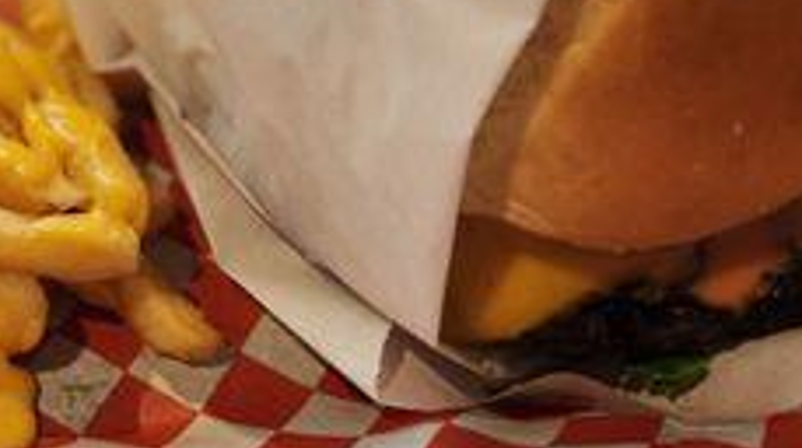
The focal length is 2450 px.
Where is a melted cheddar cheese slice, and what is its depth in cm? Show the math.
Position in the image: (534, 278)
Edges: (446, 292), (688, 257)
Apparent span = √((688 − 446)² + (292 − 257)²) = 245 px
Physical span ≈ 4.0 cm
Distance = focal length × physical span / apparent span = 2450 × 4.0 / 245 = 40.0 cm
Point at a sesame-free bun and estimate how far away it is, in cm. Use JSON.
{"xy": [737, 15], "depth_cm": 38.1}
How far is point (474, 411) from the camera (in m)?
0.419
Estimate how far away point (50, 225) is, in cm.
41.1
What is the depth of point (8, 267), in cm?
41.5
